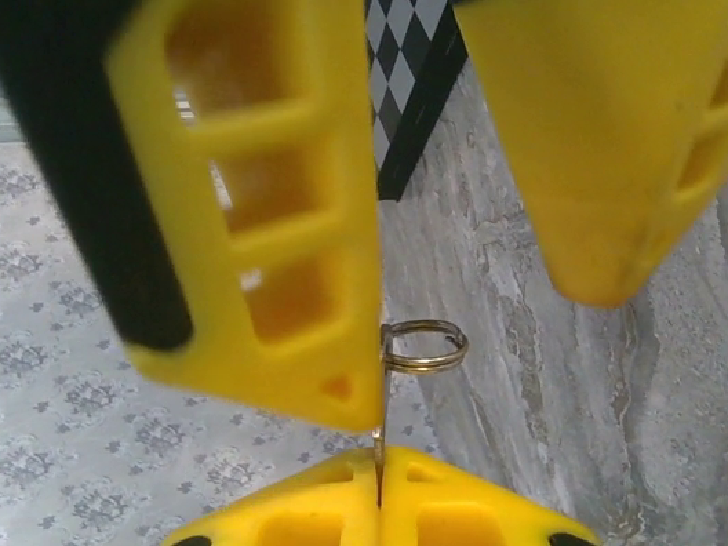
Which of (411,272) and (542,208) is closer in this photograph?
(542,208)

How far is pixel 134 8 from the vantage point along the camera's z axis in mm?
33

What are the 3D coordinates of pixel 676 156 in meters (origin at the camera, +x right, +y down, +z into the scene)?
(0.044, -0.017, 0.076)

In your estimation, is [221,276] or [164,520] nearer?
[221,276]

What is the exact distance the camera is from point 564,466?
1.343ft

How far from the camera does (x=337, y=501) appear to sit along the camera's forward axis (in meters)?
0.07

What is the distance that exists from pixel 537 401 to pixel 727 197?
0.733 ft

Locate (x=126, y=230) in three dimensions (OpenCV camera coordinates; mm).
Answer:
(-18, -3, 40)

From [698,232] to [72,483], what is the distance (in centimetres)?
59.2

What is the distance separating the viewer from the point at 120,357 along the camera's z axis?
61.5 cm

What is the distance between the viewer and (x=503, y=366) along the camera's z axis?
0.47 meters

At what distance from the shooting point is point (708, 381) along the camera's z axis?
28.7 centimetres

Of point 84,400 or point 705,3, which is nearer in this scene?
point 705,3

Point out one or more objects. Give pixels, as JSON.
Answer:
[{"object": "key", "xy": [378, 437]}]

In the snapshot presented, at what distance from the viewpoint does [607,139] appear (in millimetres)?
83

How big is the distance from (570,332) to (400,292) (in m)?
0.29

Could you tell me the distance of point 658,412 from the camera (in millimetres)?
320

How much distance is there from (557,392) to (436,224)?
0.698 feet
